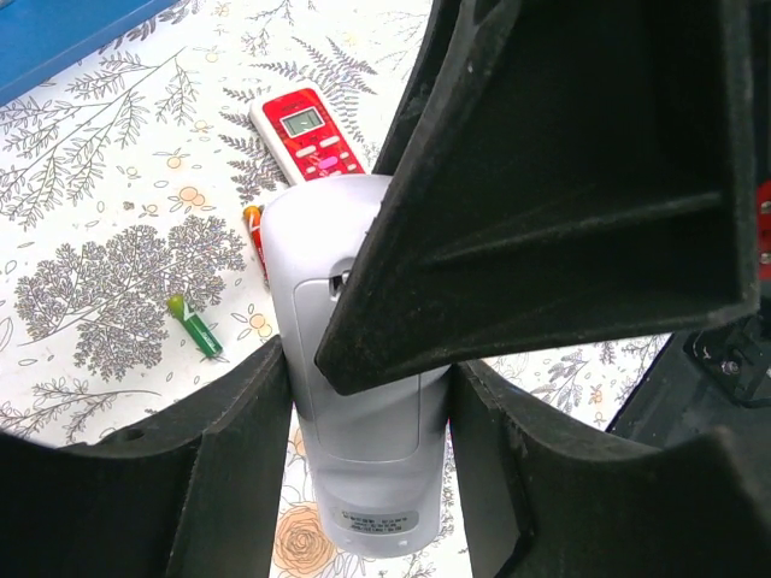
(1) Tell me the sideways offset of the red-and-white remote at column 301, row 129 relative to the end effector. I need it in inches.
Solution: Left: 2.0 inches
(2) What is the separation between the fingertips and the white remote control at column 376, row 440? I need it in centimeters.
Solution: 3.0 centimeters
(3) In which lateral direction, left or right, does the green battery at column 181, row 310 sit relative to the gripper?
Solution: Left
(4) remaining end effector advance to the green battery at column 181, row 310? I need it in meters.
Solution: 0.090 meters
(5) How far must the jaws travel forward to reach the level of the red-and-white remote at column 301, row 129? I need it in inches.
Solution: 8.3 inches
